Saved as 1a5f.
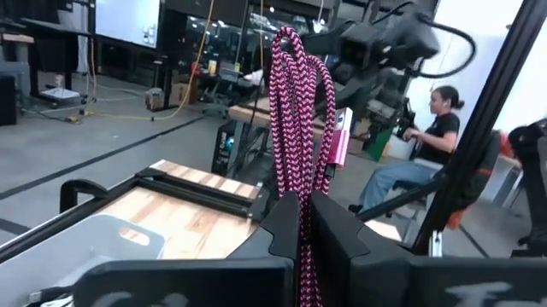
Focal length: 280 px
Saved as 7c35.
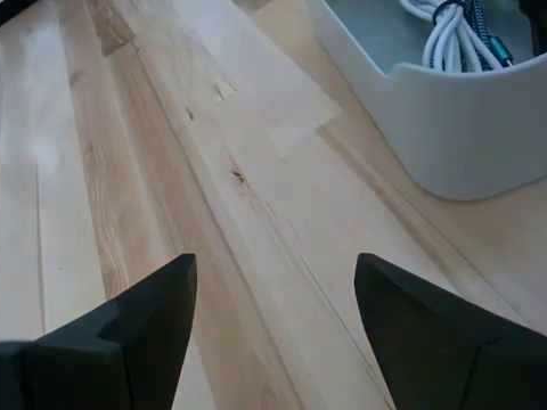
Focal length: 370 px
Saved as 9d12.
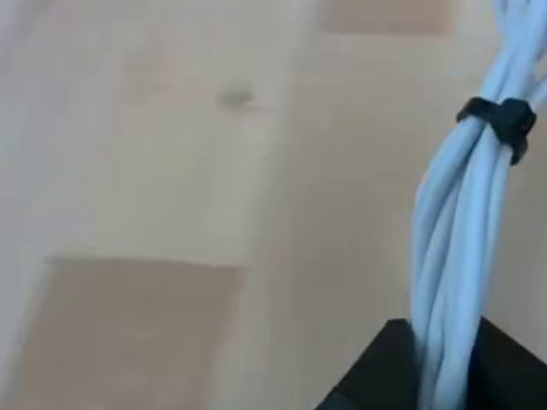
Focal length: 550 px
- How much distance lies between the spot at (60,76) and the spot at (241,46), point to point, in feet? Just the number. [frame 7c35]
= 0.7
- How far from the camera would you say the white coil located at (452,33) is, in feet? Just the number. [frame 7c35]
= 0.6
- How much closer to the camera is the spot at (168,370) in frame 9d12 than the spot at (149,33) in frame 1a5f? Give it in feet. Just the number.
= 13.8
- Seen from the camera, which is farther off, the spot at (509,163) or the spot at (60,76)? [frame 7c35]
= spot at (60,76)
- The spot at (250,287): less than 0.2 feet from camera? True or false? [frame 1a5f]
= true
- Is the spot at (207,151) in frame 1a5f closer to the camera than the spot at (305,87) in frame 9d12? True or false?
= false
